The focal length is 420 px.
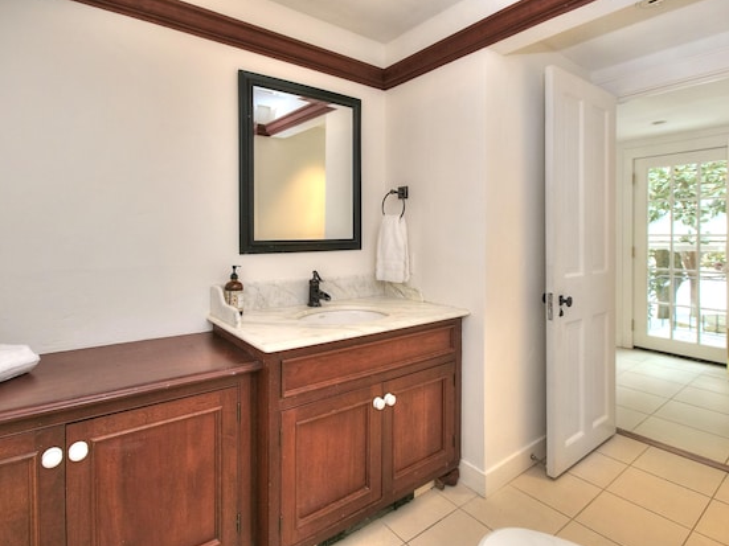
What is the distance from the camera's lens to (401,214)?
2.42 metres

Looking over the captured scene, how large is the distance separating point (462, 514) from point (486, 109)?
185cm

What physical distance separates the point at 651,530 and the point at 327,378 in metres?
1.53

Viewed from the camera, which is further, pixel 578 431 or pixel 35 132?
pixel 578 431

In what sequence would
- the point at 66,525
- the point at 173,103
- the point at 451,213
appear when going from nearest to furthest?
the point at 66,525, the point at 173,103, the point at 451,213

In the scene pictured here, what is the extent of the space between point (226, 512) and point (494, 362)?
134 cm

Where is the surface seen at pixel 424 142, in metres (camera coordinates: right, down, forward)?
(0.32, -0.70, 2.27)

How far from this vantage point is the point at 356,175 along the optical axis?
94.3 inches

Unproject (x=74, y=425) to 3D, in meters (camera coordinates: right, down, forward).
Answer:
(-0.81, 0.43, 1.15)

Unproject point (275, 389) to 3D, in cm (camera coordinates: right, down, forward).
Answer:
(-31, 41, 146)

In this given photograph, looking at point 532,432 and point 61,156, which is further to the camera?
point 532,432

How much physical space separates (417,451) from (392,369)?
0.44 meters

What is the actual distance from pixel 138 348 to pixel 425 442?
1.31 metres

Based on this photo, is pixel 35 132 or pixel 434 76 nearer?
pixel 35 132

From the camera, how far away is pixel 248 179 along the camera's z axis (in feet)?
6.47

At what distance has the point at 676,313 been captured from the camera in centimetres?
433

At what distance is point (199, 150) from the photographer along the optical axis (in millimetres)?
1853

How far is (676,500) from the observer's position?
6.66 ft

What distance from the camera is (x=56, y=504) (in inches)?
44.5

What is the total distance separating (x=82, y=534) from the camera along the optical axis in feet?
3.84

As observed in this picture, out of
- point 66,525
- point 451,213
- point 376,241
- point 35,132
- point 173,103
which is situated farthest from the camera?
point 376,241

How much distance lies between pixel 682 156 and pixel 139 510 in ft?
16.7

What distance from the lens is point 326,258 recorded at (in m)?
2.34
